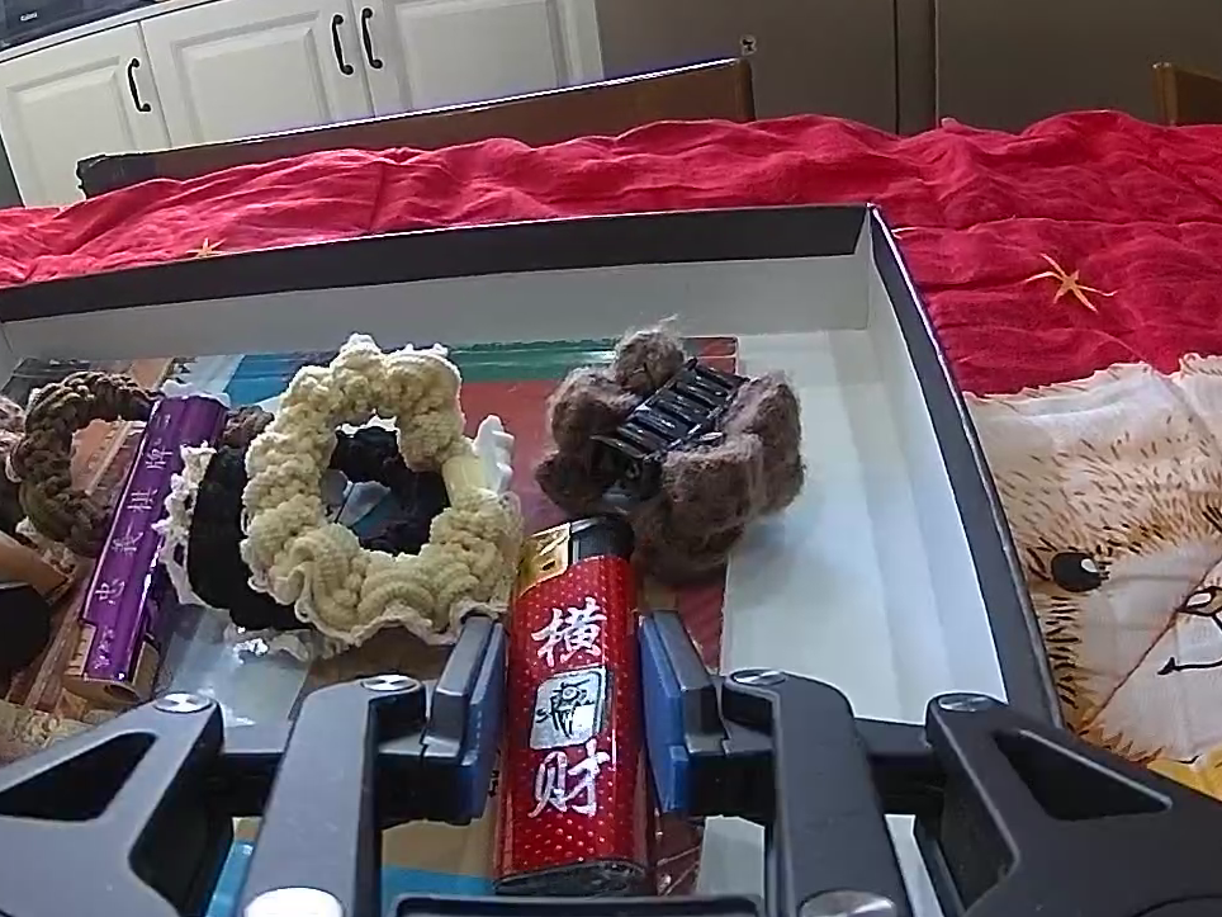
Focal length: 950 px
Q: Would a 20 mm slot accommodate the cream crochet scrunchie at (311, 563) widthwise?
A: no
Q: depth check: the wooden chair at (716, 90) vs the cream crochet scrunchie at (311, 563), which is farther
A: the wooden chair
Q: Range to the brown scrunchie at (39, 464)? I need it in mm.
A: around 214 mm
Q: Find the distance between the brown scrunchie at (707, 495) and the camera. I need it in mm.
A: around 180 mm
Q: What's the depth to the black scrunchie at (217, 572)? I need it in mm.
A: around 184 mm
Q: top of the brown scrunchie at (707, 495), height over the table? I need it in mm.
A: around 33 mm
